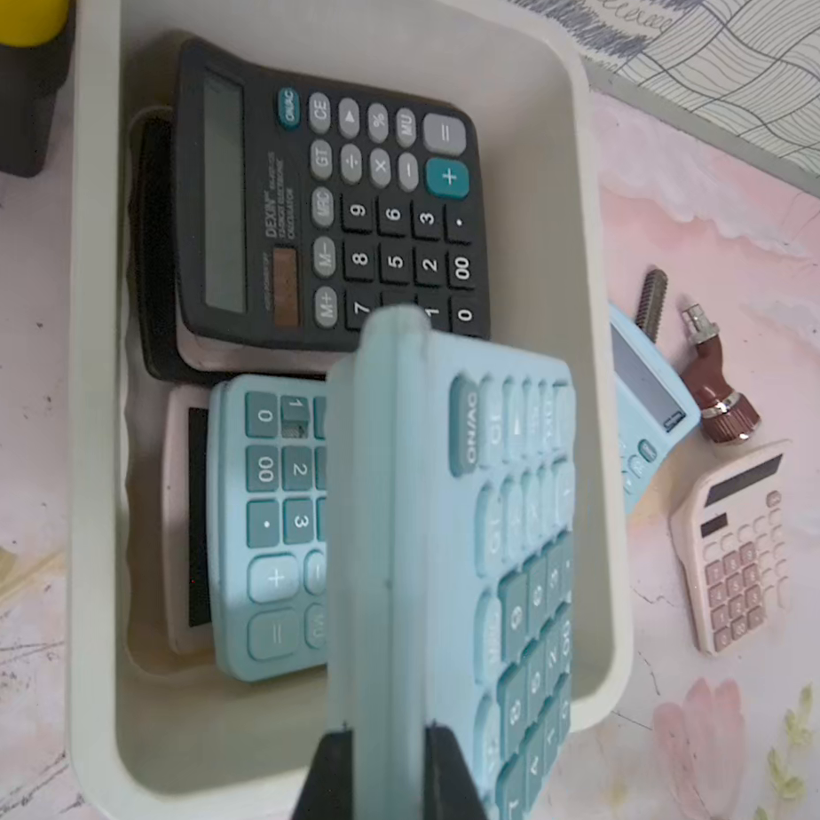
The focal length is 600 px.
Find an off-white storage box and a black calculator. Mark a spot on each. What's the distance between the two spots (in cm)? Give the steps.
Off-white storage box: at (192, 749), depth ≈ 20.4 cm
Black calculator: at (327, 187), depth ≈ 27.2 cm
Difference across the image ≈ 20.9 cm
Depth difference = 27.2 − 20.4 = 6.8 cm
Total distance = √(difference across the image² + depth difference²) = √(20.9² + 6.8²) = 22.0 cm
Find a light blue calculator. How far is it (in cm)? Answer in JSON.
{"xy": [653, 398], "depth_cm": 43.6}
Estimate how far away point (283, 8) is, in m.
0.246
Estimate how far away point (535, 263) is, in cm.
29.4
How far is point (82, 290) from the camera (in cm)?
17.9
